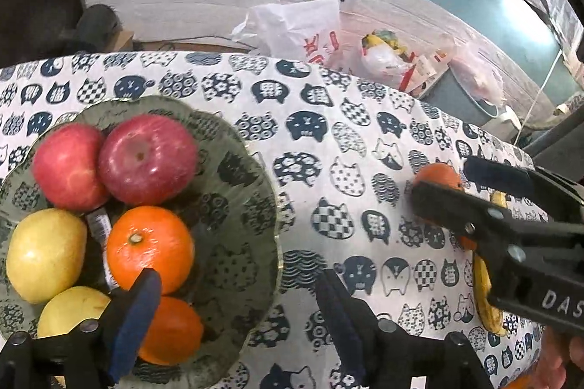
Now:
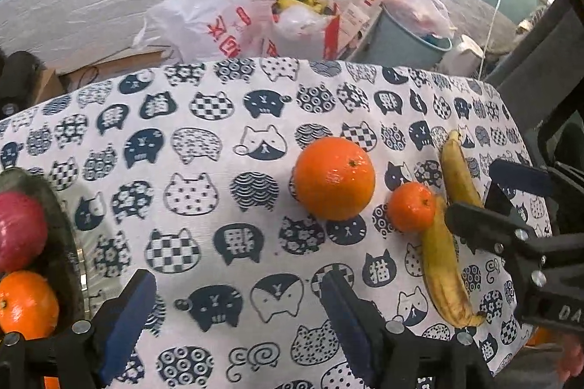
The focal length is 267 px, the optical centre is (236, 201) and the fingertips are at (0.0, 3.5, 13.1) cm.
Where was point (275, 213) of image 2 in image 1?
[396, 211]
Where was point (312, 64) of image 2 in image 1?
[422, 104]
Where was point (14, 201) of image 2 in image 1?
[176, 128]
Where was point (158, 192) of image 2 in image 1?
[325, 168]
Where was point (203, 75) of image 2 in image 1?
[349, 85]
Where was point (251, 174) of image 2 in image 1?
[384, 176]
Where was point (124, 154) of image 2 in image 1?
[287, 126]
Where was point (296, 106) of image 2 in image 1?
[409, 134]
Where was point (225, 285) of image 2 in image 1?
[368, 258]
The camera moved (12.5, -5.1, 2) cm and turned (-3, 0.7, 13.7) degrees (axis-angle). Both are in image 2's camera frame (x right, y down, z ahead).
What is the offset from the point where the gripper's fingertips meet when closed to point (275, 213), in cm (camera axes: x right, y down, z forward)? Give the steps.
In image 1: (396, 211)
Lens distortion: too large to triangulate
Estimated depth ≈ 22.0 cm
Right of the camera = (x − centre x) × depth / focal length = (275 − 236) × 22.0 / 267 = 3.2 cm
Down from the camera = (y − centre y) × depth / focal length = (213 − 201) × 22.0 / 267 = 1.0 cm
From the fingertips = (right, down, depth) − fingertips = (3.2, 1.0, 22.0) − (0.0, 3.5, 13.1) = (3.2, -2.5, 8.9) cm
Would the fingertips close on that exact spot? no
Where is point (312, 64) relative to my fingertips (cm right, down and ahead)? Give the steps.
In image 1: (422, 104)
Lens distortion: too large to triangulate
Estimated depth ≈ 25.4 cm
Right of the camera ≈ 8.1 cm
Down from the camera ≈ -14.9 cm
From the fingertips = (right, down, depth) − fingertips = (8.1, -14.9, 25.4) − (0.0, 3.5, 13.1) = (8.1, -18.4, 12.3) cm
Would the fingertips close on that exact spot? no
